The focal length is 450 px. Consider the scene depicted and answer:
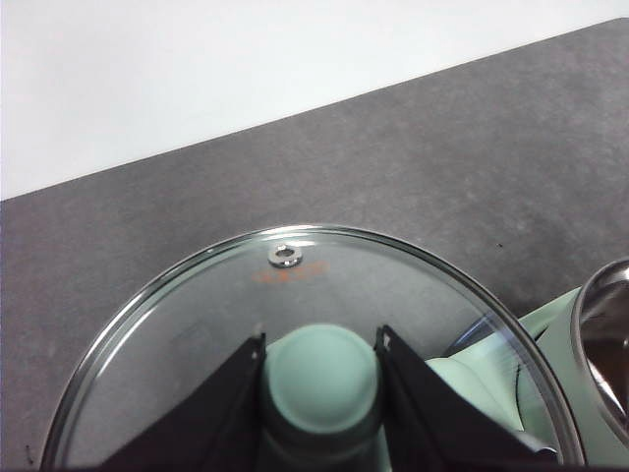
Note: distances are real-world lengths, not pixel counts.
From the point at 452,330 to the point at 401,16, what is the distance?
0.516 meters

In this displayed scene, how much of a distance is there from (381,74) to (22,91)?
16.76 inches

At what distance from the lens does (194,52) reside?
0.466 meters

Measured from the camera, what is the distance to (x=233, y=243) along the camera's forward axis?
0.171 metres

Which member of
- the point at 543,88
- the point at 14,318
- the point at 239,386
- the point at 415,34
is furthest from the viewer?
the point at 543,88

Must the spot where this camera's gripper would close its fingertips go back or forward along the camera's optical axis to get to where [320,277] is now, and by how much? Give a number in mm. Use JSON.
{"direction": "forward", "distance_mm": 46}

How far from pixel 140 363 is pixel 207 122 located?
1.430 ft

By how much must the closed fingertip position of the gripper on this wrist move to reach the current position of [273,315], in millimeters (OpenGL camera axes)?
(-18, 2, -36)

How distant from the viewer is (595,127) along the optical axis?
600 mm

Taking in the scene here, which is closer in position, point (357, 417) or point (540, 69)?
point (357, 417)

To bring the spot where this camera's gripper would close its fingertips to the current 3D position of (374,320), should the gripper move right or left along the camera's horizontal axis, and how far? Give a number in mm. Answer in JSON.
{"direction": "right", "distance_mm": 18}

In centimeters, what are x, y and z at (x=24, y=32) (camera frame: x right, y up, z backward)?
(-25.3, 17.3, -37.8)

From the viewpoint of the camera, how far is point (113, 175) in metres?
0.508

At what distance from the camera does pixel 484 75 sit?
664 mm

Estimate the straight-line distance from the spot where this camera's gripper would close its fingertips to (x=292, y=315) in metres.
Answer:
0.039

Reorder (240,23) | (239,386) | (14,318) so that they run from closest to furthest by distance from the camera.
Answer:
(239,386), (14,318), (240,23)

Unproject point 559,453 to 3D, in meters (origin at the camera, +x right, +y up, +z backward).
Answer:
(0.071, -0.065, -0.134)

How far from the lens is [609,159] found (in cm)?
56.2

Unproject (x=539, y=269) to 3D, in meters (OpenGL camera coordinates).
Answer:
(0.220, -0.034, -0.455)

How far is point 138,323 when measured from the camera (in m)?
0.152

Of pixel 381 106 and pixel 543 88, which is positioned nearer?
pixel 381 106

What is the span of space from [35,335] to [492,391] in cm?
37.3

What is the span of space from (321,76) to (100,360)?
1.630ft

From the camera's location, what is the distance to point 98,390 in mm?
140

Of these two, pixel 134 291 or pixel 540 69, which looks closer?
pixel 134 291

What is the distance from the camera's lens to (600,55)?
71.3 cm

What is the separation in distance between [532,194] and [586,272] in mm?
110
